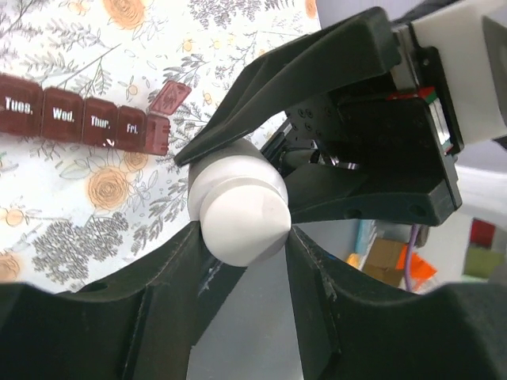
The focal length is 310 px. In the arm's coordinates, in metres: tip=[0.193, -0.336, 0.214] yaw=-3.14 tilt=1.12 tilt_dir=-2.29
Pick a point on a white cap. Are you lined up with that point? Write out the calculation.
White cap: pixel (245, 215)
Going straight down, the gripper lands at: (64, 195)
Error right in the picture ≈ -0.013 m (as if seen from straight overhead; perspective puts the point's pixel right of the landing spot)
Error up in the picture ≈ 0.011 m (as if seen from straight overhead; perspective puts the point's pixel below the landing spot)
Picture right, in the arm's axes = (cos(yaw), sin(yaw)) = (cos(-3.14), sin(-3.14)) = (-1.000, -0.002)
Picture up, in the arm's axes = (-sin(yaw), cos(yaw)) = (0.002, -1.000)
Move = error right × picture right + error up × picture up = -0.013 × (-1.000, -0.002) + 0.011 × (0.002, -1.000) = (0.013, -0.011) m
Goal = tip + move = (0.193, -0.336) + (0.013, -0.011) = (0.206, -0.347) m
Length of the move = √(0.013² + (-0.011)²) = 0.017 m
Lined up (within 0.02 m)? 0.017 < 0.02, so yes
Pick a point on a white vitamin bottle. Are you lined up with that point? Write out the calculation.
White vitamin bottle: pixel (238, 199)
Going straight down, the gripper lands at: (64, 195)
Error right in the picture ≈ -0.016 m (as if seen from straight overhead; perspective puts the point's pixel right of the landing spot)
Error up in the picture ≈ 0.017 m
Picture right, in the arm's axes = (cos(yaw), sin(yaw)) = (cos(-3.14), sin(-3.14)) = (-1.000, -0.002)
Picture up, in the arm's axes = (-sin(yaw), cos(yaw)) = (0.002, -1.000)
Move = error right × picture right + error up × picture up = -0.016 × (-1.000, -0.002) + 0.017 × (0.002, -1.000) = (0.016, -0.017) m
Goal = tip + move = (0.193, -0.336) + (0.016, -0.017) = (0.209, -0.353) m
Length of the move = √(0.016² + (-0.017)²) = 0.023 m
Lined up (within 0.02 m)? 0.023 ≥ 0.02, so no
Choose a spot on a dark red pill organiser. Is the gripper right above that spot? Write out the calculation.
Dark red pill organiser: pixel (55, 114)
Going straight down, the gripper lands at: (64, 195)
Error right in the picture ≈ -0.012 m
Error up in the picture ≈ 0.065 m
Picture right, in the arm's axes = (cos(yaw), sin(yaw)) = (cos(-3.14), sin(-3.14)) = (-1.000, -0.002)
Picture up, in the arm's axes = (-sin(yaw), cos(yaw)) = (0.002, -1.000)
Move = error right × picture right + error up × picture up = -0.012 × (-1.000, -0.002) + 0.065 × (0.002, -1.000) = (0.012, -0.065) m
Goal = tip + move = (0.193, -0.336) + (0.012, -0.065) = (0.205, -0.401) m
Length of the move = √(0.012² + (-0.065)²) = 0.066 m
Lined up (within 0.02 m)? 0.066 ≥ 0.02, so no
